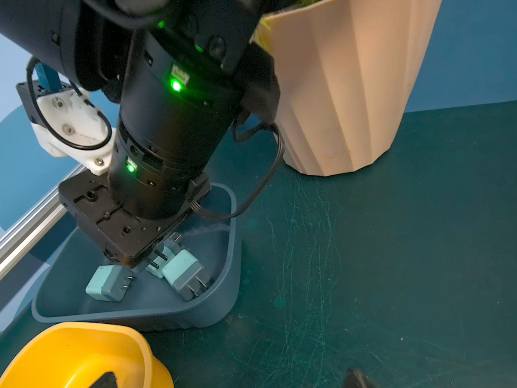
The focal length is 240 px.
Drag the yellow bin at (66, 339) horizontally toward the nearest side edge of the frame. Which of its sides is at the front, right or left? left
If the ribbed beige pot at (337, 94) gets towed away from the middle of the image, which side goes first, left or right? right
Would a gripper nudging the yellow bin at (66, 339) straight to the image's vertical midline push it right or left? right
